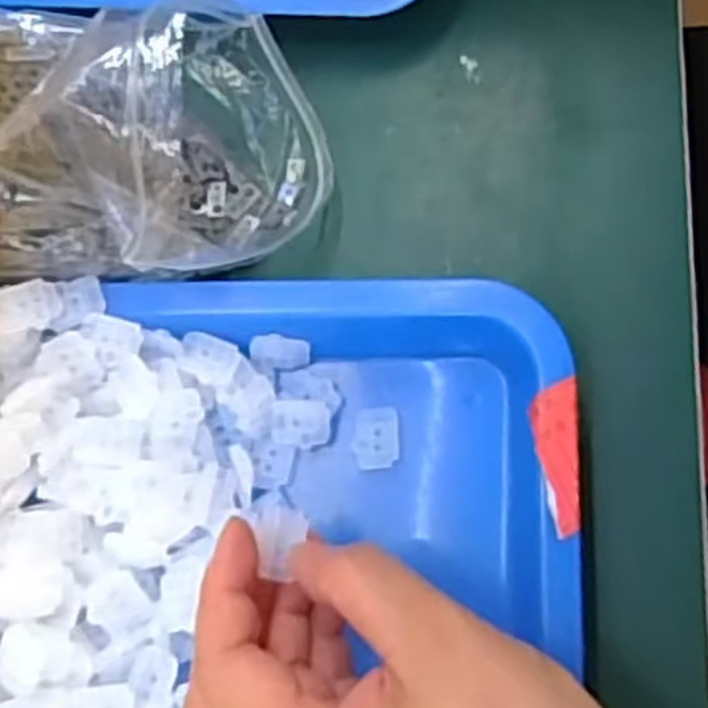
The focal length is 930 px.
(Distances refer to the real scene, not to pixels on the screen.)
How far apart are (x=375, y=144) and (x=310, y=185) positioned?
3.3 cm

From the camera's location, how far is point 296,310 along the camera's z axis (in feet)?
1.156

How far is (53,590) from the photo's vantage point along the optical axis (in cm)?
34.8

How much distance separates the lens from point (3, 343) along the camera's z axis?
35.6cm

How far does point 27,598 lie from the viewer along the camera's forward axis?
0.349 meters

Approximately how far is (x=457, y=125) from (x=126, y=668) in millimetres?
229

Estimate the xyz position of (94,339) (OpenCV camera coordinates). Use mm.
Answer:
(-91, -8, 360)

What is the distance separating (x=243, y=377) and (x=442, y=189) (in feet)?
0.350

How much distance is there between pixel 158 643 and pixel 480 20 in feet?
0.897

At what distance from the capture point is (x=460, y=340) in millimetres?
360

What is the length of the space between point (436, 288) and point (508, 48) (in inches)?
5.02

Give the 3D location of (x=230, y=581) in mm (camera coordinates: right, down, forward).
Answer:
(-33, 63, 299)

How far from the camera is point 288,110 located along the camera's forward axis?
38.9 cm

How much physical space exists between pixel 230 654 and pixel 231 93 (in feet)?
0.710

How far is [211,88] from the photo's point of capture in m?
0.388

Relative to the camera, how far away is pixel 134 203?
343 millimetres

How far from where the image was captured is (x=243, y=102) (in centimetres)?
39.1

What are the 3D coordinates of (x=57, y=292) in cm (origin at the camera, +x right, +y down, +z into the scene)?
(-10.5, -2.5, 36.1)
